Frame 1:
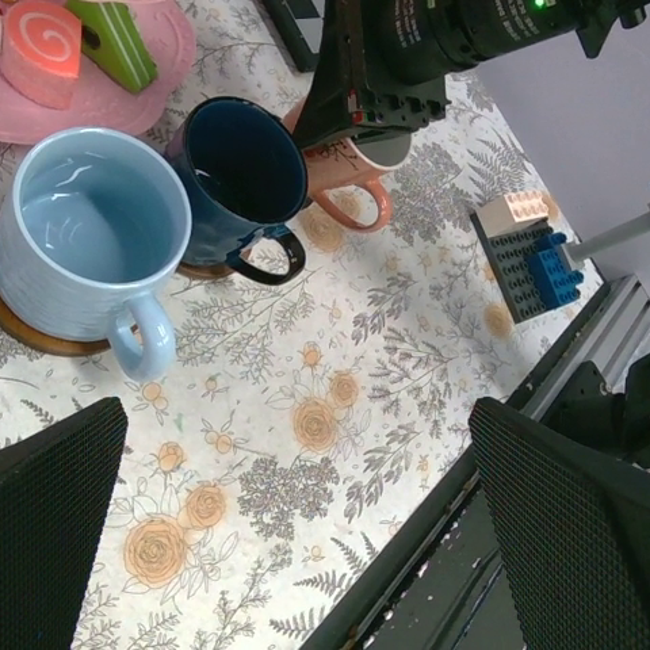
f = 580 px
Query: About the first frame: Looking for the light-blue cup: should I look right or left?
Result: left
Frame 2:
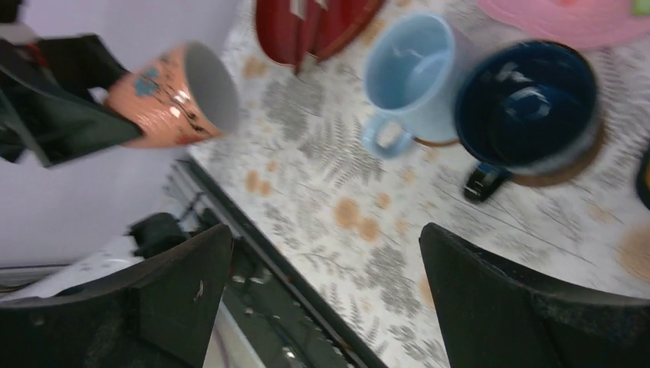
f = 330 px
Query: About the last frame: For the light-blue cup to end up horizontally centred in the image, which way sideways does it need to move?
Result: left
